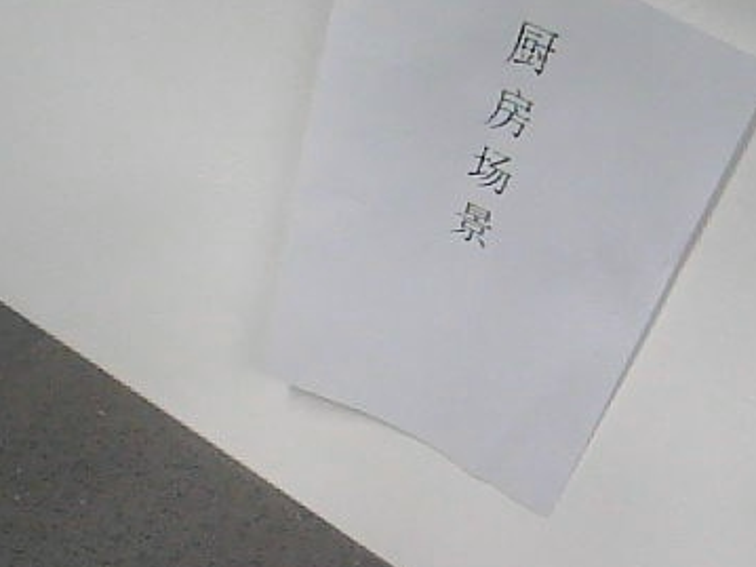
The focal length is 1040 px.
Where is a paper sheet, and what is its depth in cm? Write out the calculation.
Location: (523, 138)
Edge pixels: (311, 112), (664, 292)
Size in the image = √((664 − 311)² + (292 − 112)²) = 396 px
Physical size ≈ 21.3 cm
Depth = focal length × physical size / size in the image = 1040 × 21.3 / 396 = 55.9 cm
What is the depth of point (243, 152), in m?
0.644
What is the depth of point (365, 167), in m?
0.575
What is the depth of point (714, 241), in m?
0.505
